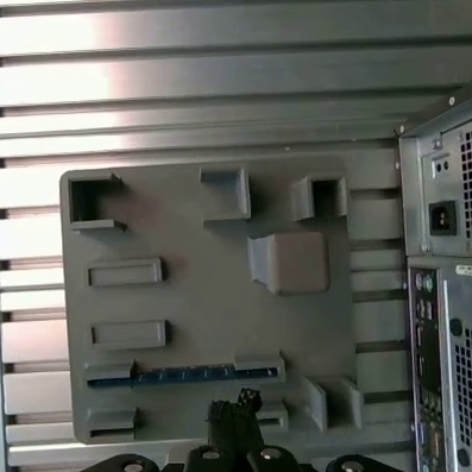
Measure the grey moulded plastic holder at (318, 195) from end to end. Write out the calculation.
Actual size ≈ 4.2 cm
Opposite edges: (291, 197), (347, 197)
Size in the image = 347 - 291 = 56 px
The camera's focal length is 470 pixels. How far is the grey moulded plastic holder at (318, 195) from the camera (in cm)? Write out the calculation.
Depth = focal length · actual size / size in the image = 470 · 4.2 / 56 = 35.2 cm
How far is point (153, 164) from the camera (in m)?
0.366
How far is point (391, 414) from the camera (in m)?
0.363
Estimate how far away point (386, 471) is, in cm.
10.4
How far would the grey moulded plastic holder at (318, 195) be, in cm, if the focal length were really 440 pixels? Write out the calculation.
Depth = focal length · actual size / size in the image = 440 · 4.2 / 56 = 33.0 cm
